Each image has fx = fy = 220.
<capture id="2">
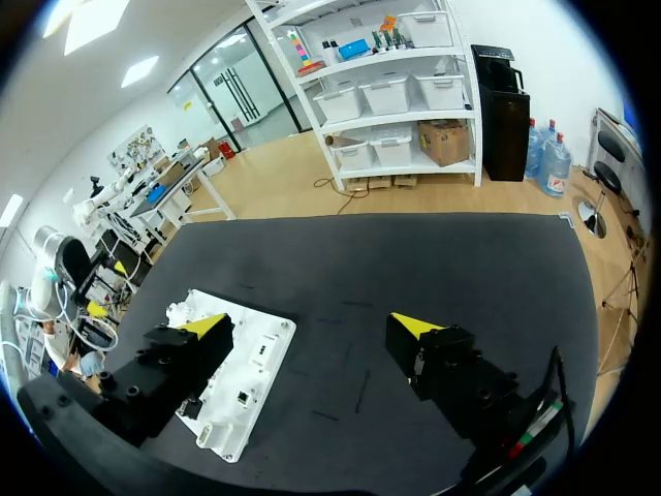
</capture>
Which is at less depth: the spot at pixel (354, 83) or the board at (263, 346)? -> the board at (263, 346)
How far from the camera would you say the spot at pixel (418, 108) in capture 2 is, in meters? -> 1.05 m
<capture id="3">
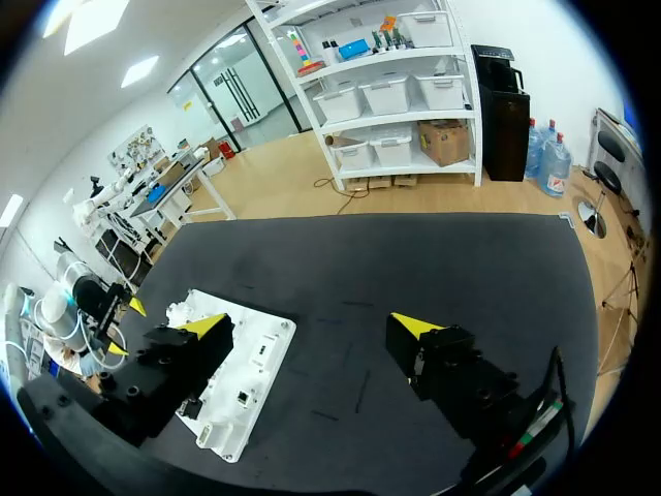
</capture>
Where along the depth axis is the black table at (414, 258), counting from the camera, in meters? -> 0.30 m
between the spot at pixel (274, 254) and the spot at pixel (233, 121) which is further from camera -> the spot at pixel (233, 121)
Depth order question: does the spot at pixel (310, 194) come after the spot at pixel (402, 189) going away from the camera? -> yes
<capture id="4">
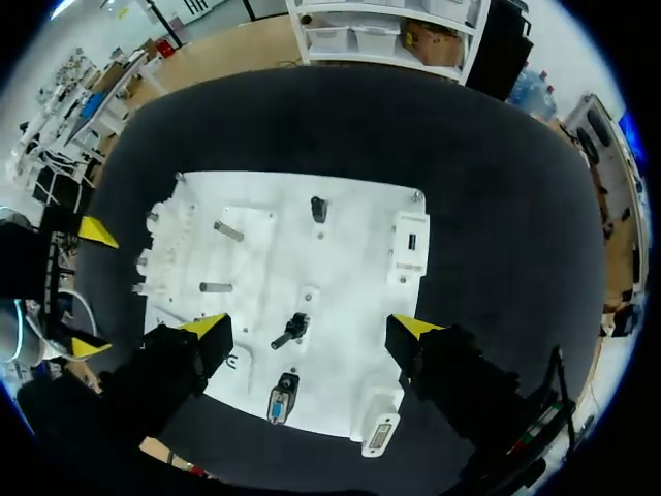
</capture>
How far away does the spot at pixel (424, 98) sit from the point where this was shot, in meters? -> 0.22 m
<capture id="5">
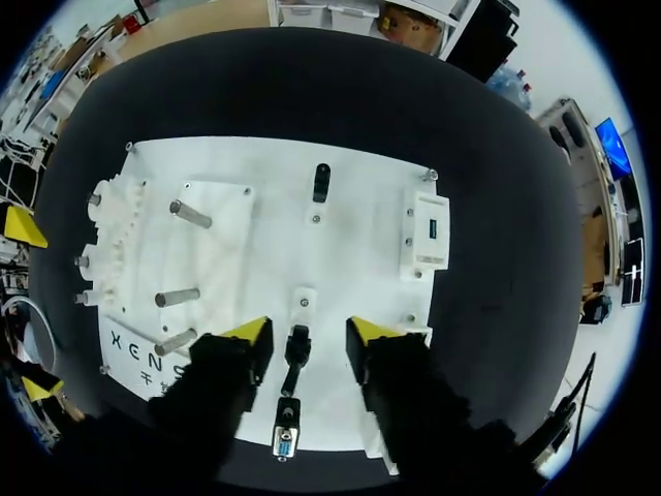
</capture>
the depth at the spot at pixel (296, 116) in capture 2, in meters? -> 2.88 m
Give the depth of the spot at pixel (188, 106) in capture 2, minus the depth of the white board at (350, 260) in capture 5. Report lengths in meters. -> 2.74 m
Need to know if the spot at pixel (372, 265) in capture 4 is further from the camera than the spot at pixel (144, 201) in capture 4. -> no
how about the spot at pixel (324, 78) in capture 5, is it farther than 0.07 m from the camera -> yes
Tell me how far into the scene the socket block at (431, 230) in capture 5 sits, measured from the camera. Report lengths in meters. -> 0.13 m
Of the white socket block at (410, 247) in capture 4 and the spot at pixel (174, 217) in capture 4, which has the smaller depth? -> the white socket block at (410, 247) in capture 4
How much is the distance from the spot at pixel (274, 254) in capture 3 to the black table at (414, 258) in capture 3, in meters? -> 0.26 m
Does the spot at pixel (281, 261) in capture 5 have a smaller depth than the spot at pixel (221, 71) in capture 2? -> yes
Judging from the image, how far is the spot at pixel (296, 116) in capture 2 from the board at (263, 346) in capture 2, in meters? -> 3.32 m
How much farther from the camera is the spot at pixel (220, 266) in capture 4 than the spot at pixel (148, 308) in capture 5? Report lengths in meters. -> 0.07 m
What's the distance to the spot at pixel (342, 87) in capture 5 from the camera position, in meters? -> 0.17 m
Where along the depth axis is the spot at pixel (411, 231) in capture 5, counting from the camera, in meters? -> 0.13 m
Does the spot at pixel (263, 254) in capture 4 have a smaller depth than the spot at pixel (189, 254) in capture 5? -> no
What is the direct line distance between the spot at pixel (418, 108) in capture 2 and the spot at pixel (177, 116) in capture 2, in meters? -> 4.20 m
